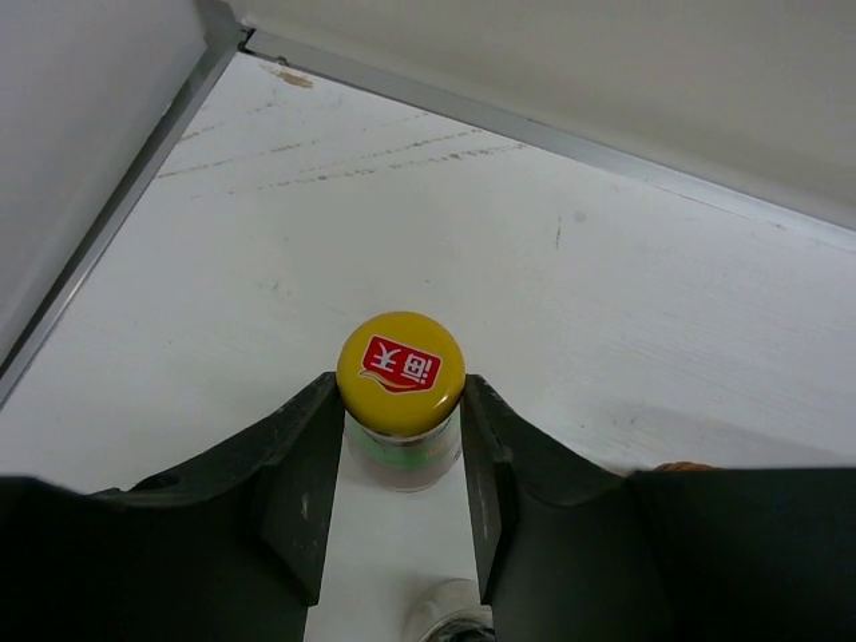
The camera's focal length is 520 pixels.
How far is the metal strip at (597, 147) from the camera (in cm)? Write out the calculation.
True size ~ 48.3 cm
Endpoints: (251, 34), (837, 226)
Size in the image = sqrt((837 - 251)**2 + (226 - 34)**2) = 617 px
Depth = focal length * true size / size in the image = 520 * 48.3 / 617 = 40.7 cm
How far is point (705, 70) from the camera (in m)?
0.321
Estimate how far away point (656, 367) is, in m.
0.338
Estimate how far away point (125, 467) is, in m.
0.320
